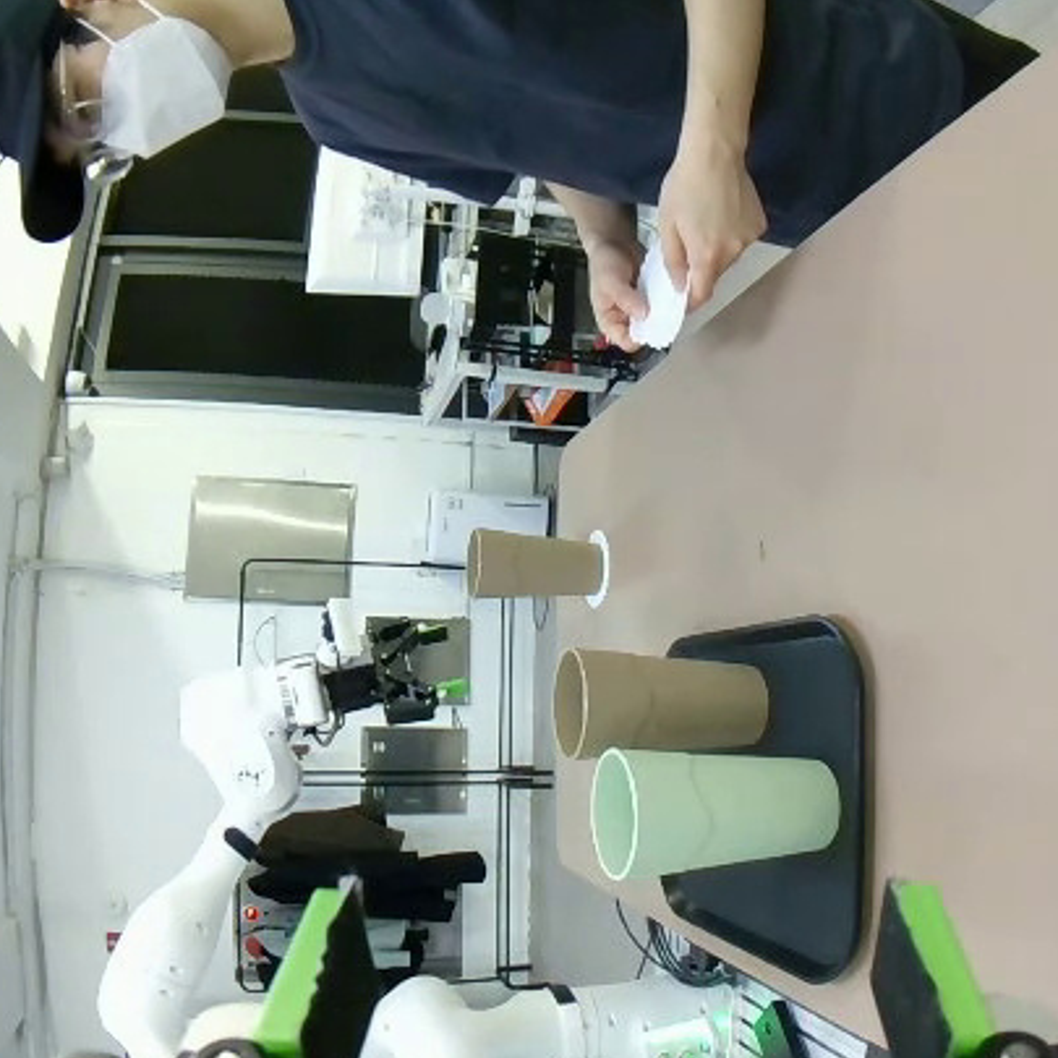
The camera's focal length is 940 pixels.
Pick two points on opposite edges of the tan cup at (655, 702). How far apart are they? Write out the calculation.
Actual span ≈ 16.9 cm
Endpoints: (555, 702), (766, 702)
Apparent span = 766 - 555 = 211 px
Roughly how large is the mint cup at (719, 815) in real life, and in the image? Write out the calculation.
Actual span ≈ 17.1 cm
Endpoints: (594, 815), (837, 815)
Apparent span = 837 - 594 = 243 px
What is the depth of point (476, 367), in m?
3.325
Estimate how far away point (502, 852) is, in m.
4.601
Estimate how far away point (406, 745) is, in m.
4.530
